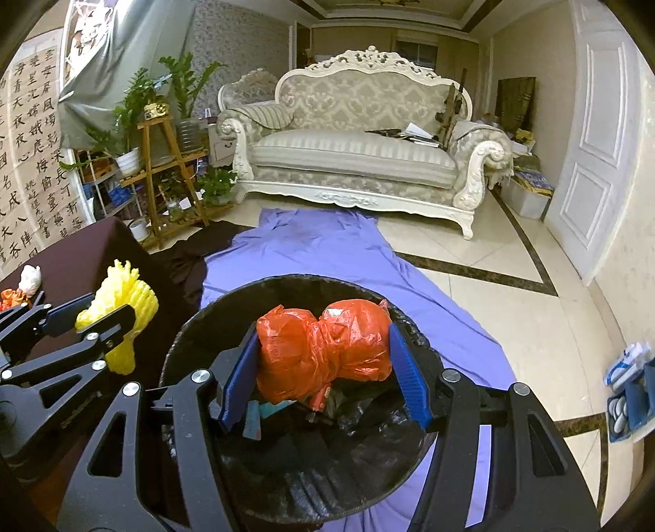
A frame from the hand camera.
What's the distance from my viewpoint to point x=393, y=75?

150.5cm

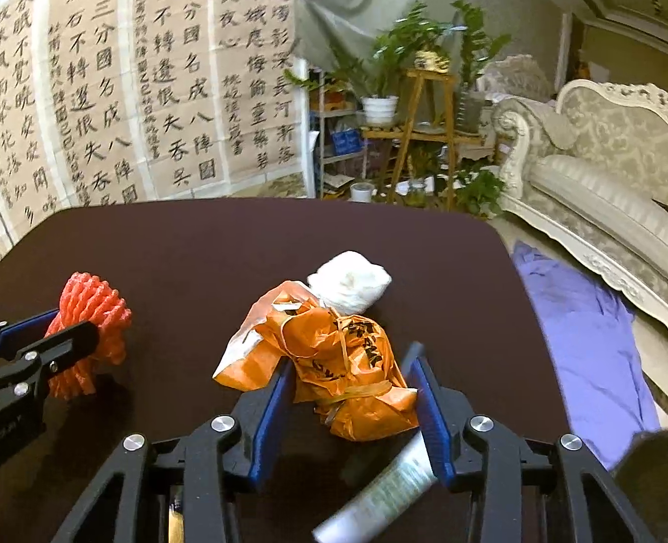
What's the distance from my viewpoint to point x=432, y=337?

19.6cm

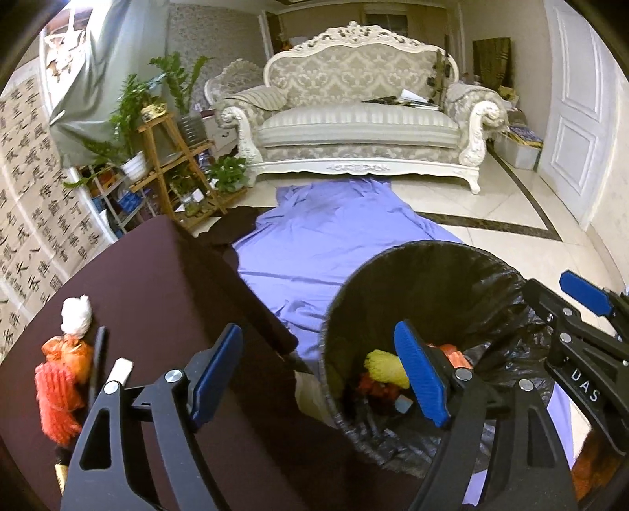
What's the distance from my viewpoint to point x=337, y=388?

19.7cm

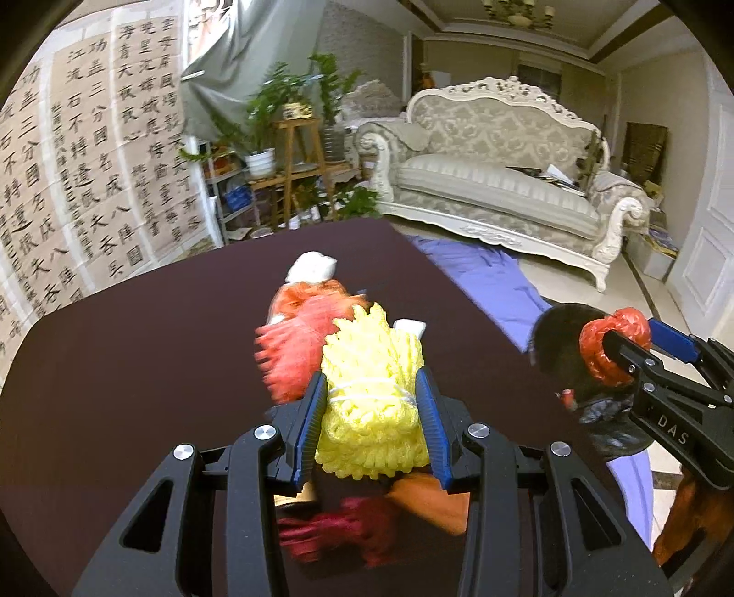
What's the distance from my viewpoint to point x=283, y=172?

123.4cm

